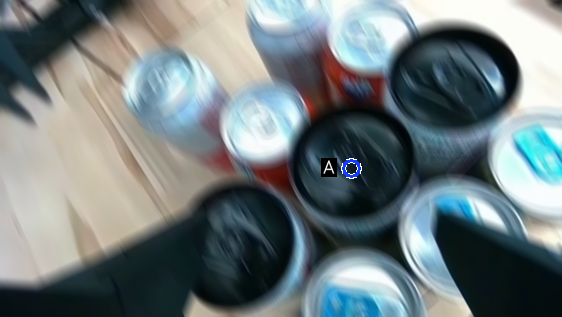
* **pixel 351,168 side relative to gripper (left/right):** right
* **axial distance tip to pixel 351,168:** 2.7 centimeters
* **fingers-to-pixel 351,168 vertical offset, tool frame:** 0.9 centimeters up
